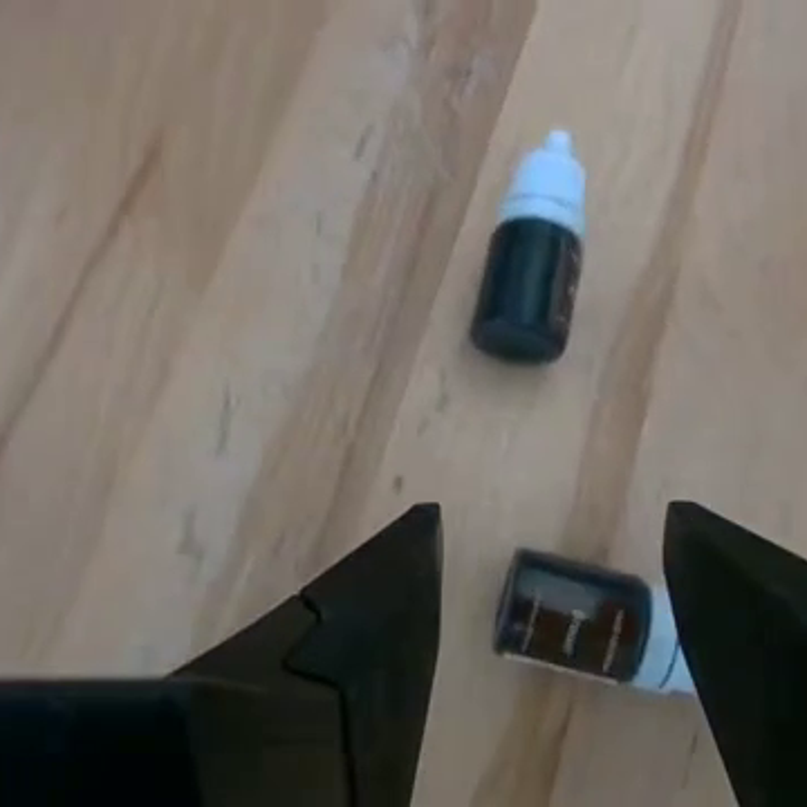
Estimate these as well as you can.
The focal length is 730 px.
Q1. Sweeping sideways from the photo's centre, which direction gets you to the edge without ever passing the cap located at (545, 198), left or right?
A1. left

Q2. A puck slides from the cap located at (545, 198) horizontally toward the right border of the image. Will it go over the image's central vertical line?
A2. no

